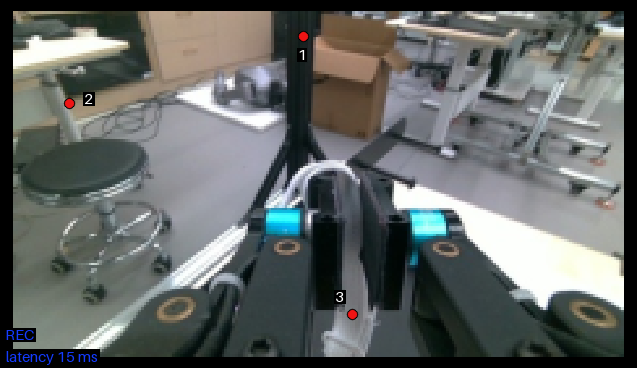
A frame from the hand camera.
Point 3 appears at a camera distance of 0.09 m.
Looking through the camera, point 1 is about 1.16 m away.
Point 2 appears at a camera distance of 1.97 m.
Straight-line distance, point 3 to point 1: 1.22 m.
